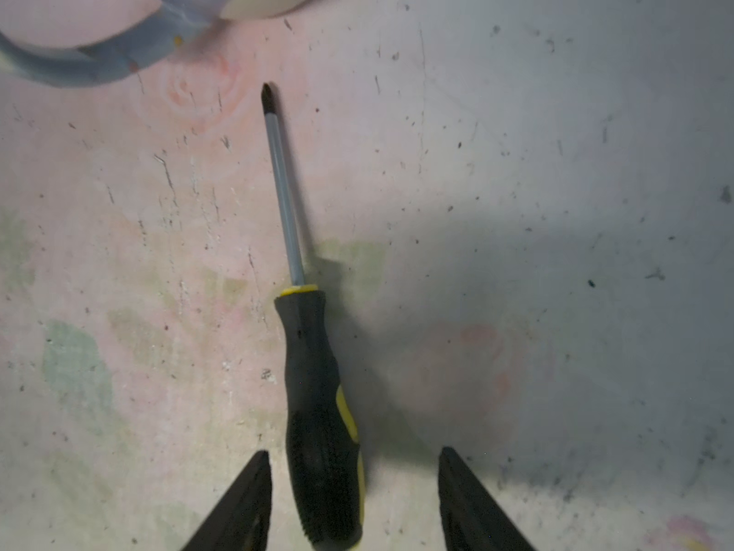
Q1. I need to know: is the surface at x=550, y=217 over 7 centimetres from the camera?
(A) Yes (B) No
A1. (A) Yes

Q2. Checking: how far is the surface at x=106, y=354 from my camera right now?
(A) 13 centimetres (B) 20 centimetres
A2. (A) 13 centimetres

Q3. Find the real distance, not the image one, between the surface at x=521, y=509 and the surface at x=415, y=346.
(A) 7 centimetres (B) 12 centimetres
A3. (A) 7 centimetres

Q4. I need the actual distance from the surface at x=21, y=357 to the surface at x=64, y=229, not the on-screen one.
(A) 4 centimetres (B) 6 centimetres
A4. (B) 6 centimetres

